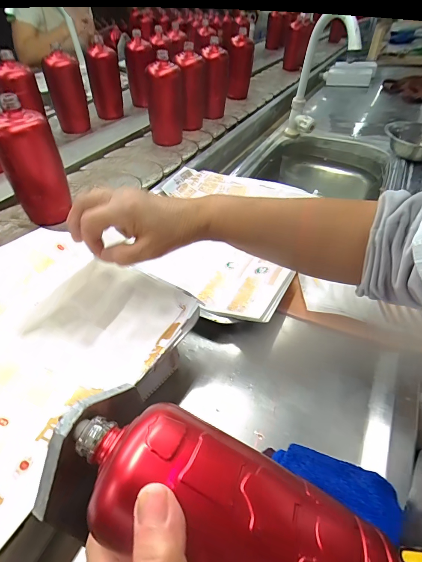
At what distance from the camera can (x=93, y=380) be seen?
30.1 cm

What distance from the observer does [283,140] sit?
0.894m

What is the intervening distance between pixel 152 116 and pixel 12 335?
657 millimetres

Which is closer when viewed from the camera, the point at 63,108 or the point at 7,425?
the point at 7,425

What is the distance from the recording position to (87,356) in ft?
1.076

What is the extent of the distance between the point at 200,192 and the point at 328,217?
0.386 metres

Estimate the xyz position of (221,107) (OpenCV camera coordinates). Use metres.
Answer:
(0.030, -0.525, 0.957)

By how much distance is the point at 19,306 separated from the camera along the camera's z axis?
379 mm

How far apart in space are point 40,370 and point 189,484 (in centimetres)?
22.5

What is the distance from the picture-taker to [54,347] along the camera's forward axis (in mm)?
340

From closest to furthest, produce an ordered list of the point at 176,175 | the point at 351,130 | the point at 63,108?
the point at 176,175 → the point at 63,108 → the point at 351,130

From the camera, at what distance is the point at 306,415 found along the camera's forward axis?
1.087ft

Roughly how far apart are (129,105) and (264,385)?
3.234ft

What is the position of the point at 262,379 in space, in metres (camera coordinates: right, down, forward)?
(0.059, 0.113, 0.363)

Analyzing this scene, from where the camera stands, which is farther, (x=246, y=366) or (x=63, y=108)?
(x=63, y=108)

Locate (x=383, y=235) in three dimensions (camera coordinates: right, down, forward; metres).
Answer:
(0.160, -0.043, 0.293)

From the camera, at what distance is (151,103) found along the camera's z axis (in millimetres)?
766

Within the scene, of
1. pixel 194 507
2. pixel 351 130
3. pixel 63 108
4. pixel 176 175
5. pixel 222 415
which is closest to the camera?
pixel 194 507

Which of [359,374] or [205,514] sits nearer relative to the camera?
[205,514]

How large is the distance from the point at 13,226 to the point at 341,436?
578mm

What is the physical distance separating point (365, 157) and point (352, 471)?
87.3 centimetres

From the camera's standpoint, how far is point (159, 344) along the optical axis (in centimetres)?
31.5

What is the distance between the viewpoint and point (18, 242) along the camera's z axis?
431mm
